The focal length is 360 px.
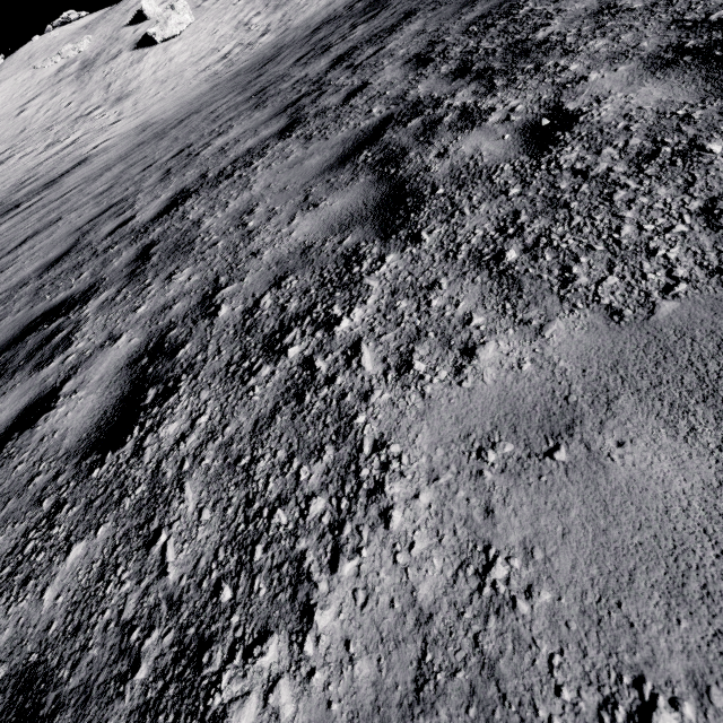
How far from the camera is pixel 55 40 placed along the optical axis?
122ft

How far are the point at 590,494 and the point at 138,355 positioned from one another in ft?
8.79

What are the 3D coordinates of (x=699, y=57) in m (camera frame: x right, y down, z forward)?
(2.19, -1.97, 2.34)

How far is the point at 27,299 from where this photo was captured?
4.71m

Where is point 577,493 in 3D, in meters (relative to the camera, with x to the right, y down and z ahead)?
(0.61, 0.37, 1.02)

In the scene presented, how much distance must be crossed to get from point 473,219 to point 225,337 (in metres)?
1.65

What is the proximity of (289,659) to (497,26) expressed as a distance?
6.80 meters

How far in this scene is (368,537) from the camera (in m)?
1.15

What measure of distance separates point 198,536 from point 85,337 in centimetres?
259

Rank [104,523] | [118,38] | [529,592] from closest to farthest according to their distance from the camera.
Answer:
[529,592] → [104,523] → [118,38]

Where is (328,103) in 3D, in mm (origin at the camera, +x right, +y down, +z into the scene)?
(-523, -4047, 5668)

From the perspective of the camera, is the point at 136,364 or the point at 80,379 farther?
the point at 80,379

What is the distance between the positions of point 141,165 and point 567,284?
10917 mm

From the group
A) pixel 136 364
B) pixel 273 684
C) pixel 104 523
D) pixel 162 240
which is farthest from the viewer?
pixel 162 240

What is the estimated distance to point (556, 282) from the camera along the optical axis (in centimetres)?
155

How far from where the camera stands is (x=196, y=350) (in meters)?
2.27

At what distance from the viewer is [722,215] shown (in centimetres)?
147

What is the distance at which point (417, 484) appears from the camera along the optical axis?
1.20 metres

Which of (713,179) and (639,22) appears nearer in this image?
(713,179)

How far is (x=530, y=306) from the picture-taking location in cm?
152

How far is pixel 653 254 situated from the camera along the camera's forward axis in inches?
57.6

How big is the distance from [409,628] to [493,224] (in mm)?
1894

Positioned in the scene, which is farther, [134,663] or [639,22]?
[639,22]
